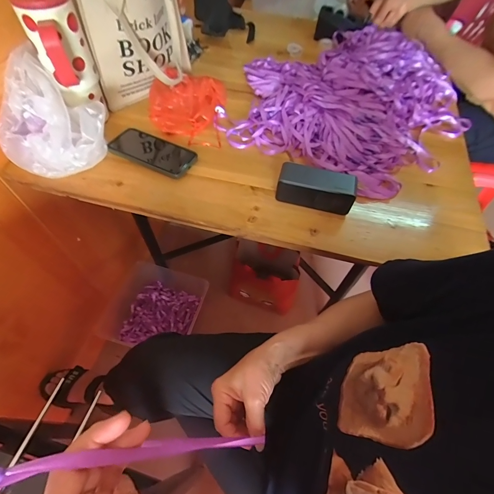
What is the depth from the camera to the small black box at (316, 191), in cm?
50.6
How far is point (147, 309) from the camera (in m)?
1.028
